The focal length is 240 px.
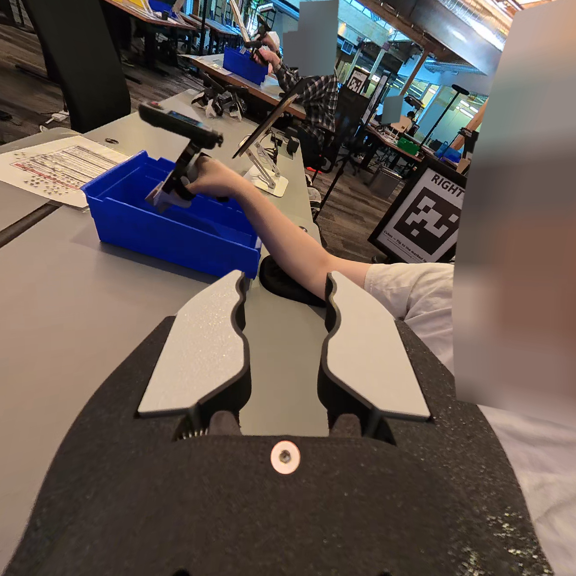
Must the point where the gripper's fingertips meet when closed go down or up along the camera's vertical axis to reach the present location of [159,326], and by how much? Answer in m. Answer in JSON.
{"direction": "down", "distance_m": 0.022}

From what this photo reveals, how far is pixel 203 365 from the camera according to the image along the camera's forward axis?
0.073 metres

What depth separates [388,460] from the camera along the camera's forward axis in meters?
0.049

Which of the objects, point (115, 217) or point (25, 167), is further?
point (25, 167)

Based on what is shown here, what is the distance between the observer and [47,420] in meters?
0.252

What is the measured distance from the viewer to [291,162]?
1312 millimetres

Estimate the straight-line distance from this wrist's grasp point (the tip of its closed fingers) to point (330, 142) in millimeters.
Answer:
2313

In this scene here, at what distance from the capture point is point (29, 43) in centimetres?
275.4

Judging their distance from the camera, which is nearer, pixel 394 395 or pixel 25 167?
pixel 394 395

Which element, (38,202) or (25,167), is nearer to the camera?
(38,202)

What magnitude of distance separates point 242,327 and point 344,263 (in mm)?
423

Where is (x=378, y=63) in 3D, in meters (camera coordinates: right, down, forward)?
(1.878, -4.646, 5.000)

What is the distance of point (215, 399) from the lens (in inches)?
2.57

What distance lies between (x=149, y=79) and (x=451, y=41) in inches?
209.80

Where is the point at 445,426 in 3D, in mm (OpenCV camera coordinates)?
(39, 34, 59)

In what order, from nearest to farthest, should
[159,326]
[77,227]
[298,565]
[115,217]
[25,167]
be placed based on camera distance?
[298,565] → [159,326] → [115,217] → [77,227] → [25,167]

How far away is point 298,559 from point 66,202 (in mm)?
633

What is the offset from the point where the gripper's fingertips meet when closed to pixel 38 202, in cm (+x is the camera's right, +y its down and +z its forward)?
(-45.1, -14.7, 29.4)

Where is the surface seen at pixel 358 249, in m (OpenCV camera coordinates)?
(0.723, -0.398, 2.473)

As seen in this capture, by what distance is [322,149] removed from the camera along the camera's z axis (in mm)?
2122

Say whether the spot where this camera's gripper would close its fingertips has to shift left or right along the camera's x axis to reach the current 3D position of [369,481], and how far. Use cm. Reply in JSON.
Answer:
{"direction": "right", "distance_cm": 1.7}

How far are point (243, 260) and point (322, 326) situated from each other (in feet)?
0.702

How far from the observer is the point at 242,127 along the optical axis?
1387mm

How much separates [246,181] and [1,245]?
38.9 centimetres

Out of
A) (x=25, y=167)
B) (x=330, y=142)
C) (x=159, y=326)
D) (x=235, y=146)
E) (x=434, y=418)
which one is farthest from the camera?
(x=330, y=142)

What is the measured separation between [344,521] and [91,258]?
1.646ft

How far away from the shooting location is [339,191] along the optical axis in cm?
355.3
